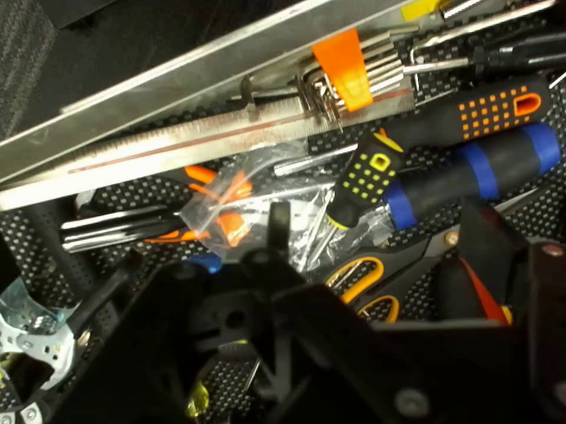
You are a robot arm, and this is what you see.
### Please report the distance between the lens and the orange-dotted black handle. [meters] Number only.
0.297

